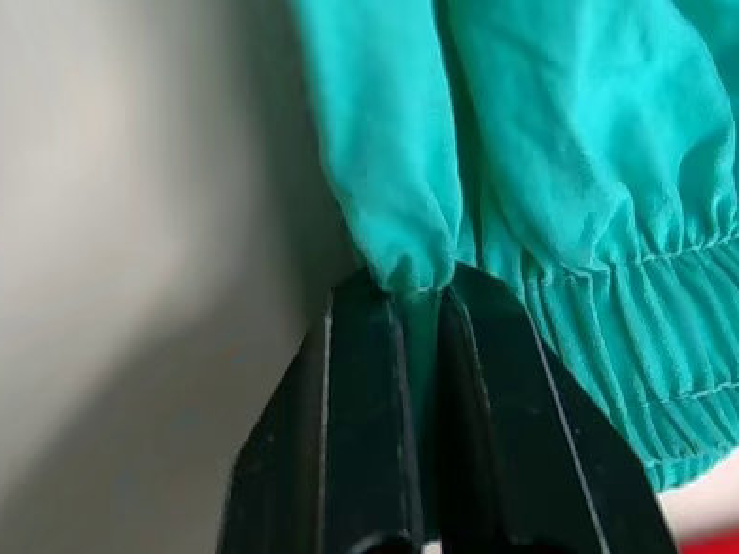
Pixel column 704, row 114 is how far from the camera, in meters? The estimated depth of pixel column 704, row 114 from the camera is 0.109 meters.
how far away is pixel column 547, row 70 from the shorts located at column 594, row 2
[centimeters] Between the shorts located at column 594, row 2 and pixel column 547, row 70, the distance is 1.1 centimeters.
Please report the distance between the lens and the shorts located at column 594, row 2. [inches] Measured from the camera, the shorts located at column 594, row 2 is 3.5 inches away.
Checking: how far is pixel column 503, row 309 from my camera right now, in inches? In camera coordinates, pixel column 503, row 309 has a depth of 3.0 inches.
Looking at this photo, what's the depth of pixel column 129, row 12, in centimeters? The camera sees pixel column 129, row 12 at a depth of 8.6 centimeters.
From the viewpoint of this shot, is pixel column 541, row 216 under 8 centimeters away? No
